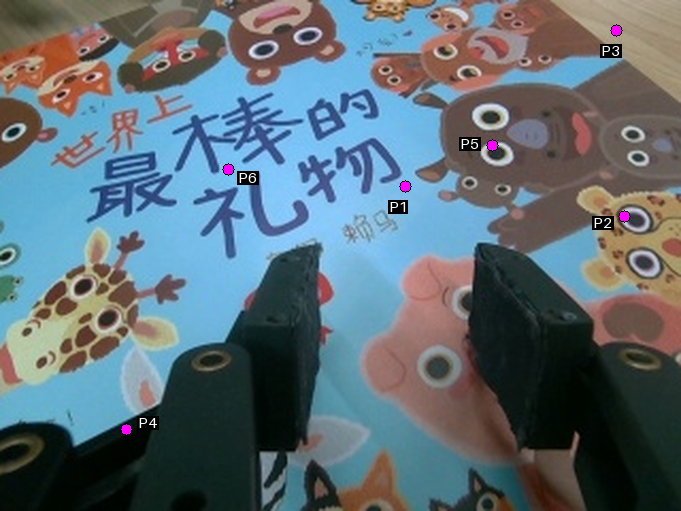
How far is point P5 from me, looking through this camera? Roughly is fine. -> 14 cm
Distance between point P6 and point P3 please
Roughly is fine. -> 17 cm
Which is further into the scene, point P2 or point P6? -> point P6
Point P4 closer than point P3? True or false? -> true
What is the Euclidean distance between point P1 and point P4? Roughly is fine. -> 10 cm
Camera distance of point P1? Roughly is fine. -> 14 cm
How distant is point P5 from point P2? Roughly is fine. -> 4 cm
